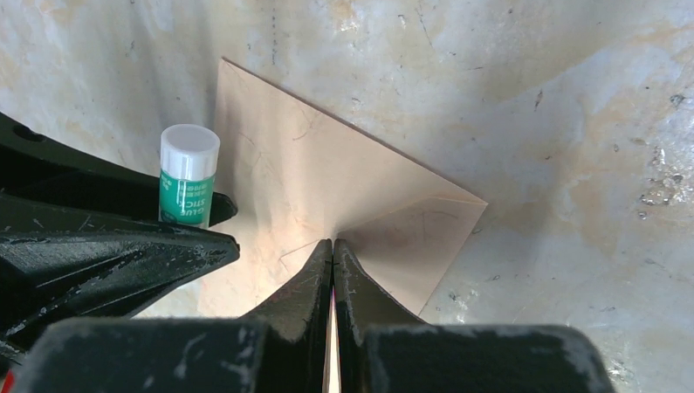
So how much further back is pixel [79, 132] than pixel [326, 38], then? It's 11.1 cm farther away.
How far does the camera sit from pixel [499, 72]? Roughly 9.8 cm.
Based on this photo, what's the distance between pixel [326, 38] and pixel [641, 219]? It's about 10.2 cm.
Tell which is farther away: pixel [692, 324] or pixel [26, 65]. Pixel [26, 65], by depth.
How much distance separates the camera from pixel [645, 248]? The depth is 9.7 cm.
How far does the camera sit from pixel [641, 219]? It's about 9.5 cm away.
